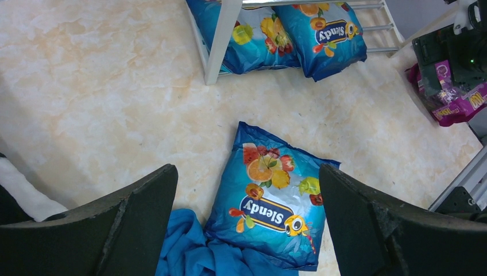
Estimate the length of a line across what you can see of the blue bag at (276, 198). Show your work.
Real span ~ 17.2 cm
Edge pixels: (259, 251), (293, 148)
Apparent span = sqrt((293 - 259)**2 + (251 - 148)**2) = 108 px
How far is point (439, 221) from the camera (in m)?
0.07
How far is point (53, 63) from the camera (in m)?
0.38
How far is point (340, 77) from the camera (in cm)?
52.4
